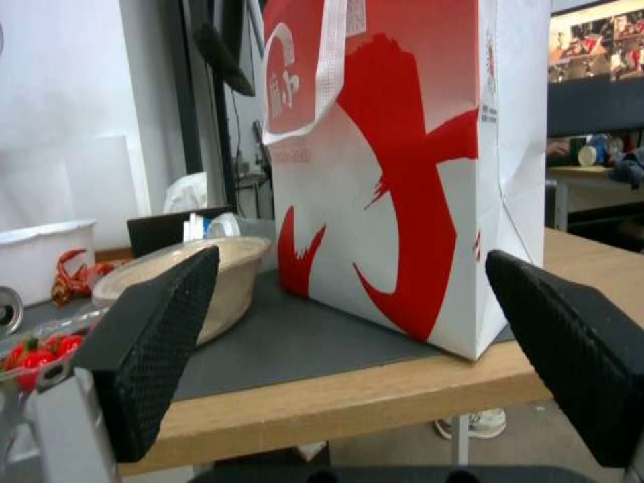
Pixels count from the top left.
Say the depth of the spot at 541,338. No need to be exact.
4 inches
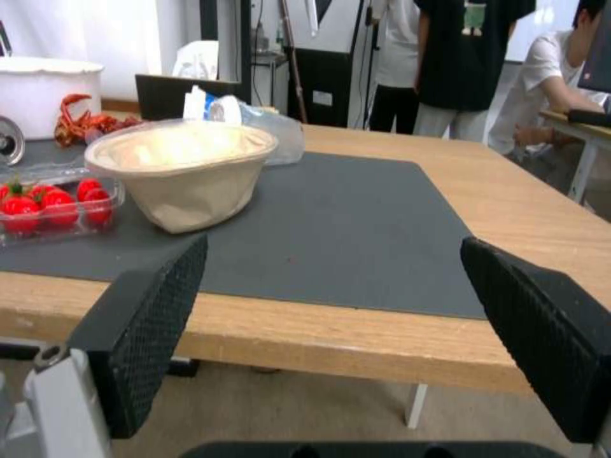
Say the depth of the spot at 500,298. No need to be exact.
4 inches
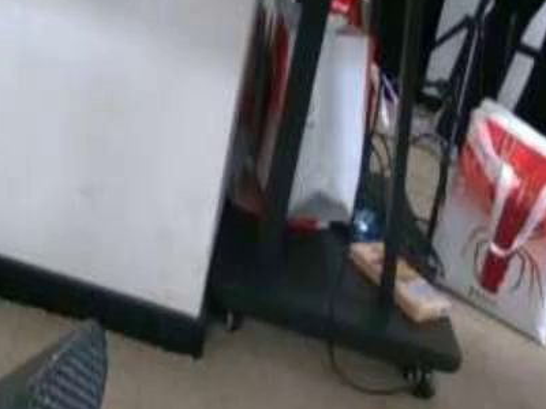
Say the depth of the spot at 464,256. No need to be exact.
55 inches
